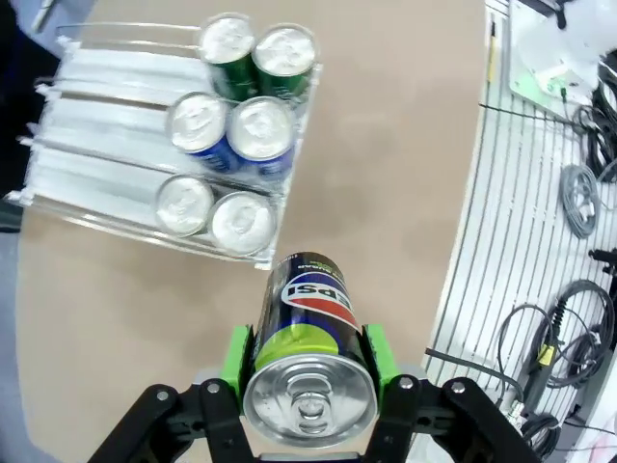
Query: If you stretched a string from the spot at pixel <529, 31> straight to the spot at pixel <331, 94>, how long would it be?
Result: 48.8cm.
Query: If I'm looking through this camera, how far away is the spot at pixel <505, 342>?
Result: 57.0cm.
Query: Which one's further back, the spot at pixel <257, 276> or the spot at pixel <529, 31>?
Result: The spot at pixel <529, 31>.
Query: The spot at pixel <518, 267> is how far from the spot at pixel <115, 314>?
Result: 66.8cm.
Query: What is the depth value of the spot at pixel <301, 174>?
Result: 40.3cm.
Query: From where this photo was taken, how far away is the spot at pixel <331, 94>?
Result: 40.1cm.
Query: If I'm looking through this camera, how far away is the spot at pixel <115, 314>?
Result: 39.4cm.
Query: Taking depth into account, what's the distance between the spot at pixel <301, 174> and the spot at pixel <257, 276>?
Result: 13.1cm.
